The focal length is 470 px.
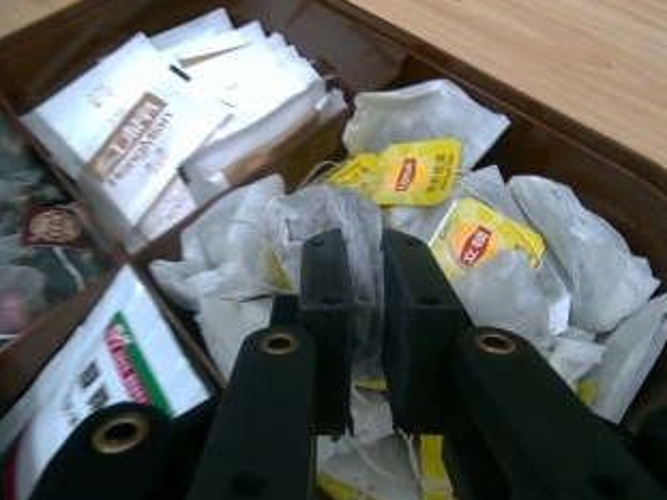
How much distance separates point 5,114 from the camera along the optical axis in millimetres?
181

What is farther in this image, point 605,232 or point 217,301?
point 605,232

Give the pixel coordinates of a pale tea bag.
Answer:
[333,224]

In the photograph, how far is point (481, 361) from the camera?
68 mm

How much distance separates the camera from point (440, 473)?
4.36 inches

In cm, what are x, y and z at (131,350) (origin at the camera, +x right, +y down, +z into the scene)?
(-5.3, 2.7, 12.0)

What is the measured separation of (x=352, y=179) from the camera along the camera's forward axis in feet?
0.566

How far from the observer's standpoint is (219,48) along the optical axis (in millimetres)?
229

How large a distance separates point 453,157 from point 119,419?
13.1cm

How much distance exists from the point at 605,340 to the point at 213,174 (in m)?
0.132

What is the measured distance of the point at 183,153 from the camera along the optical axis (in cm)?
18.0

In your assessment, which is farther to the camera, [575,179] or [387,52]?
[387,52]

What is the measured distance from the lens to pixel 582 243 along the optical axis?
143 millimetres

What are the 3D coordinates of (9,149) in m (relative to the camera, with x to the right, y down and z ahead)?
(-0.127, -0.039, 0.176)

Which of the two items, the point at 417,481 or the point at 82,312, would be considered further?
the point at 82,312

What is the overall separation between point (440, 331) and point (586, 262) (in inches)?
3.44

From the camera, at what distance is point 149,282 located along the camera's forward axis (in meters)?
0.134

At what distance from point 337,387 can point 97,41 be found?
0.689ft
